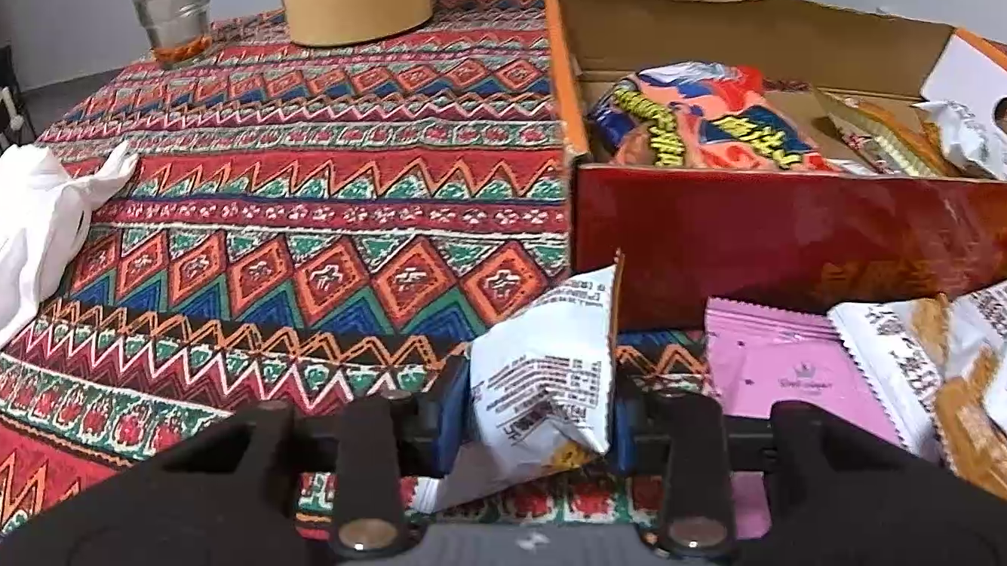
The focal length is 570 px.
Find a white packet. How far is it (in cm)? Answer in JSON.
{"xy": [541, 372], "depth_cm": 12.1}
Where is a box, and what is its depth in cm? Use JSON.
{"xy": [809, 243], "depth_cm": 17.1}
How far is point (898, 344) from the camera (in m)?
0.150
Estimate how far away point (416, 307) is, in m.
0.209
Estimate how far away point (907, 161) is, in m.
0.261
